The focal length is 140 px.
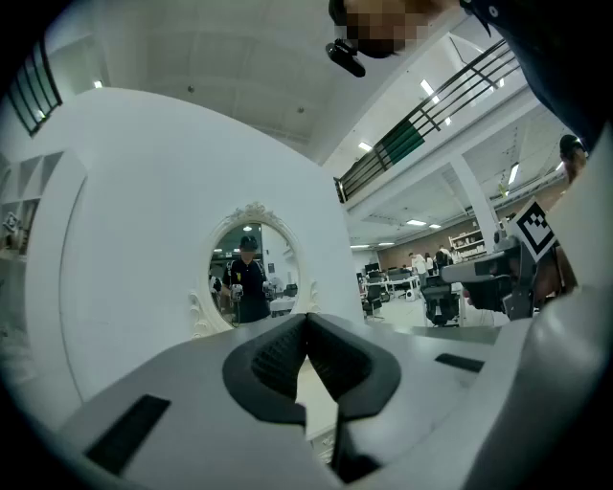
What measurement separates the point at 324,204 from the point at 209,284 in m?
0.936

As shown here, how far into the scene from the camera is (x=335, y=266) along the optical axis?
3.146 feet

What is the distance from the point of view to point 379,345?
6.1 cm

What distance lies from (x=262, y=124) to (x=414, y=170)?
4207mm

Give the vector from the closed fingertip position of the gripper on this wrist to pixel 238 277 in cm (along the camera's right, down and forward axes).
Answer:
(-34.8, 11.4, 56.8)

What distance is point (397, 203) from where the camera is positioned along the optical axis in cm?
273.1

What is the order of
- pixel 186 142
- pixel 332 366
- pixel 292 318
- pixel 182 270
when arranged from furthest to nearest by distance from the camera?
1. pixel 186 142
2. pixel 182 270
3. pixel 292 318
4. pixel 332 366

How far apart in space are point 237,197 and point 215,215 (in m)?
0.171

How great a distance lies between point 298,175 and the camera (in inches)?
42.76

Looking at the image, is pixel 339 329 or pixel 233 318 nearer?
pixel 339 329

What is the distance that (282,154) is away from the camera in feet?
3.577

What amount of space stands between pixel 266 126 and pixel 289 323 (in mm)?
5156

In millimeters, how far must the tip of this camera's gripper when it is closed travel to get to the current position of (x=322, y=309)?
768

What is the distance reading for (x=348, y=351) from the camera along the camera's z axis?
0.217 ft

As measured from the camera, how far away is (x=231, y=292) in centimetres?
63.9

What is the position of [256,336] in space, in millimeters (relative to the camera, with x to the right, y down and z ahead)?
(-28, 53, 72)

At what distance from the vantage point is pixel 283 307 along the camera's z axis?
0.745 metres

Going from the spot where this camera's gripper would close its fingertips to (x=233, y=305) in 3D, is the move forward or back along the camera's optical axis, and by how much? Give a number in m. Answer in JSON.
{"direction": "forward", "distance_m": 0.514}

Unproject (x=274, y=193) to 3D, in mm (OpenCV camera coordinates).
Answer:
(-207, -328, 911)

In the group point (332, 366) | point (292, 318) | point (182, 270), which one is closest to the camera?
point (332, 366)

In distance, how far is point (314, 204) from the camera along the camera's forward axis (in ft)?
3.474

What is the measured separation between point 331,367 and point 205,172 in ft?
3.395

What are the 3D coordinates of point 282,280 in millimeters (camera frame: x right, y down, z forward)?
(-134, 208, 790)

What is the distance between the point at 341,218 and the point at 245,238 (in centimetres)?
75.9

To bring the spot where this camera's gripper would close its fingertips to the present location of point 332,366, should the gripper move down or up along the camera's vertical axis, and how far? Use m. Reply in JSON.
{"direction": "down", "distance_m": 0.025}

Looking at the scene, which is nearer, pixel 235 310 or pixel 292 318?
pixel 292 318

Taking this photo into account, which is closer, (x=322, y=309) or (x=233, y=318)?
(x=233, y=318)
